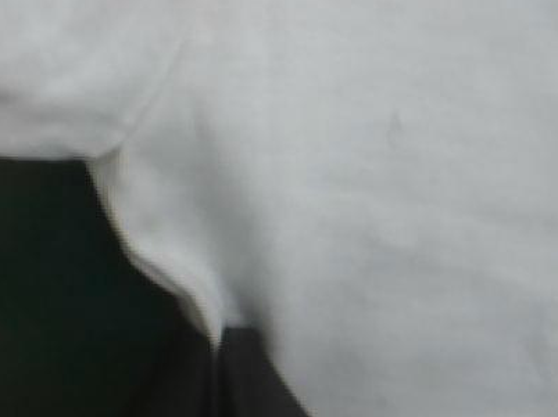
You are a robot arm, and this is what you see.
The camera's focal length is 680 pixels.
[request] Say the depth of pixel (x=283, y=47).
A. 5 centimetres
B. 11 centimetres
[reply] B. 11 centimetres
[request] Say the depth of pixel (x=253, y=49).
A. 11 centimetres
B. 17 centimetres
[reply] A. 11 centimetres
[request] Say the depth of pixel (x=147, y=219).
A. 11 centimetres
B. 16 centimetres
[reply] A. 11 centimetres
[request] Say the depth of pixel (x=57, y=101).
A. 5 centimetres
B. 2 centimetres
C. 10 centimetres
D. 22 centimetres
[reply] C. 10 centimetres
